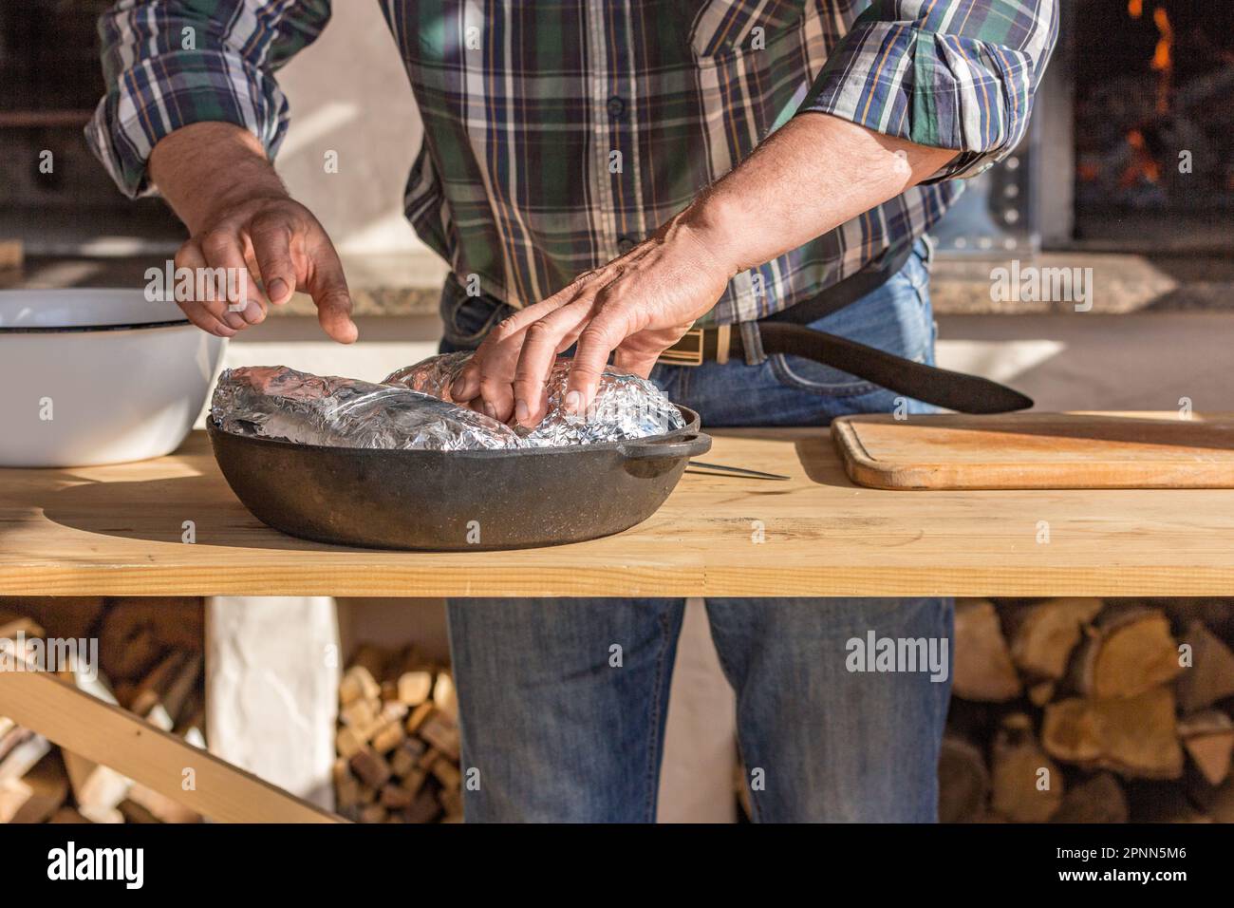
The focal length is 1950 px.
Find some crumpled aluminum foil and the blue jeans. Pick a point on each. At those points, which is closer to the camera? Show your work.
Crumpled aluminum foil: at (426, 411), depth ≈ 114.2 cm
Blue jeans: at (763, 644), depth ≈ 151.0 cm
Comparison: 114.2 < 151.0
Answer: crumpled aluminum foil
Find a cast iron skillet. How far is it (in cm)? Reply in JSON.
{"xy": [456, 488], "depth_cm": 111.9}
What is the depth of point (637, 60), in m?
1.456
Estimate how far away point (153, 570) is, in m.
1.121
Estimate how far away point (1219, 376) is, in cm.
220.5
